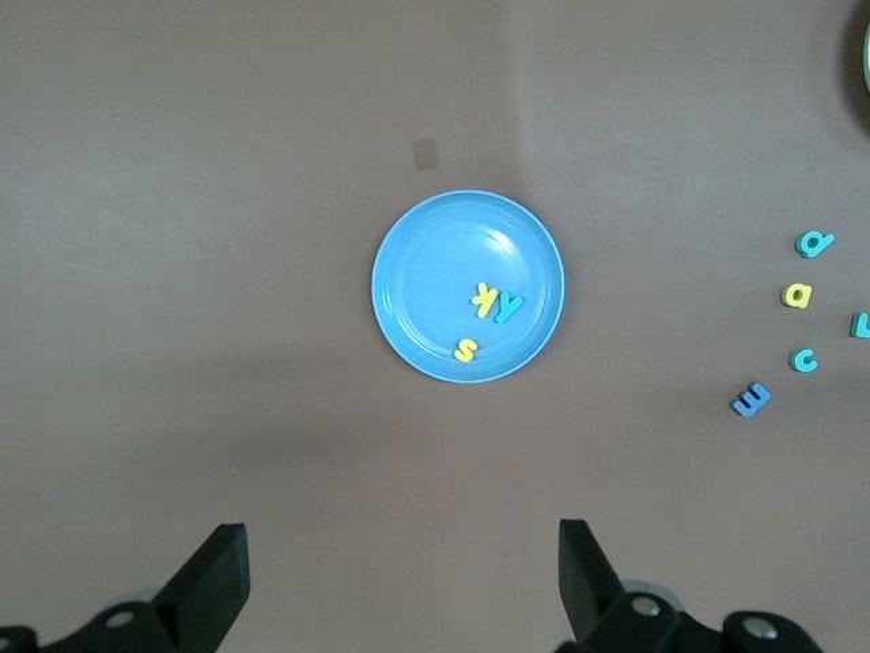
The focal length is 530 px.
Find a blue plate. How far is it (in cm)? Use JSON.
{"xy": [437, 272], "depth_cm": 55.6}
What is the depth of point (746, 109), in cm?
53.2
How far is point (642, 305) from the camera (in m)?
0.564
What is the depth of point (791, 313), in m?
0.562
